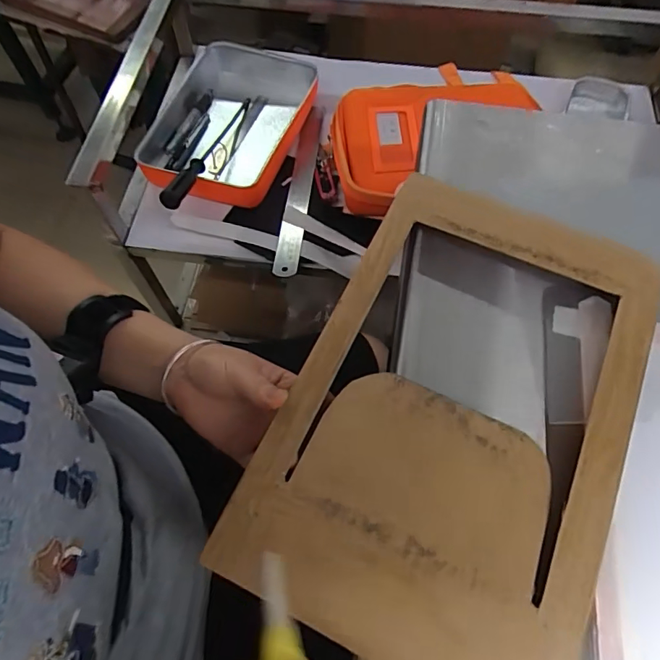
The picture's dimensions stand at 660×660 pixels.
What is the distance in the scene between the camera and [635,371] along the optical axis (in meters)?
0.319

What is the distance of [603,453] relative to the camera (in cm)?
29.4

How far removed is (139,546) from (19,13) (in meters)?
1.456

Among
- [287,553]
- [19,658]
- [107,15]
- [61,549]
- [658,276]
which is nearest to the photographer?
[19,658]

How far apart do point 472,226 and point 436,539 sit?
0.226m

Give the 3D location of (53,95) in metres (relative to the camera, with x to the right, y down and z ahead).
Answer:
(-0.973, -0.825, 1.708)

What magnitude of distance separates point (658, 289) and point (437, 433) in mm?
186

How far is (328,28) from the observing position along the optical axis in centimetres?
80.5

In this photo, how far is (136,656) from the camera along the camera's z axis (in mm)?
334

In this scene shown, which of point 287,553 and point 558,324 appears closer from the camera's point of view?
point 287,553

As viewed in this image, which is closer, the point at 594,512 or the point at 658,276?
the point at 594,512

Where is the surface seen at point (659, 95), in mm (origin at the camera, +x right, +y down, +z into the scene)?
(540, -383, 795)

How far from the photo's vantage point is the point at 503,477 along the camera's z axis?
295 millimetres

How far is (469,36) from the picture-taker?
0.762 metres

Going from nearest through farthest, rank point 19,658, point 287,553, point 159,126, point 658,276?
point 19,658, point 287,553, point 658,276, point 159,126

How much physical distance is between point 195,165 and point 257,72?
28.0 cm

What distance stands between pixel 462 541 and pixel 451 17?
2.487ft

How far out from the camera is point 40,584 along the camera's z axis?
0.230 metres

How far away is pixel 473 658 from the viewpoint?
0.252m

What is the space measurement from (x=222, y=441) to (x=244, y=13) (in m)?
0.771

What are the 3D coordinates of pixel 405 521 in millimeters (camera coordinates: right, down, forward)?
(44, 111, 282)

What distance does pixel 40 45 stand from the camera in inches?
61.03

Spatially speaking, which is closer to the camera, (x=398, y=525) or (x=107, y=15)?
(x=398, y=525)
